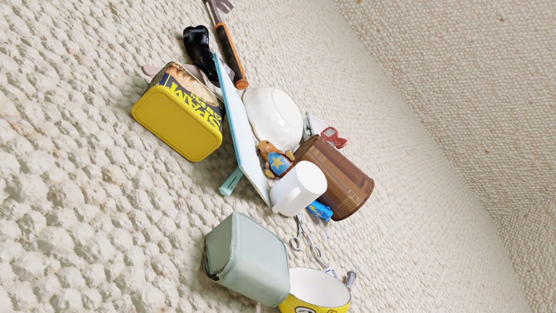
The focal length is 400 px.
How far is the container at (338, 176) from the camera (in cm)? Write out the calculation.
Edges: (299, 146), (360, 207)
Physical size ≈ 19.7 cm
Size in the image = √((360 - 299)² + (207 - 146)²) = 86 px
Distance from the camera = focal length × physical size / size in the image = 400 × 19.7 / 86 = 91.6 cm
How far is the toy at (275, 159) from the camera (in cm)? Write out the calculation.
Edges: (270, 141), (270, 178)
Physical size ≈ 7.8 cm
Size in the image = 178 - 141 = 37 px
Distance from the camera = focal length × physical size / size in the image = 400 × 7.8 / 37 = 84.3 cm
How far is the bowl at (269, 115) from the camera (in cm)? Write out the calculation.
Edges: (276, 88), (277, 148)
Physical size ≈ 14.3 cm
Size in the image = √((277 - 276)² + (148 - 88)²) = 60 px
Distance from the camera = focal length × physical size / size in the image = 400 × 14.3 / 60 = 95.3 cm
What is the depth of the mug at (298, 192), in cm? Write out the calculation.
Edges: (271, 209), (320, 169)
Physical size ≈ 12.1 cm
Size in the image = √((320 - 271)² + (209 - 169)²) = 63 px
Distance from the camera = focal length × physical size / size in the image = 400 × 12.1 / 63 = 76.8 cm
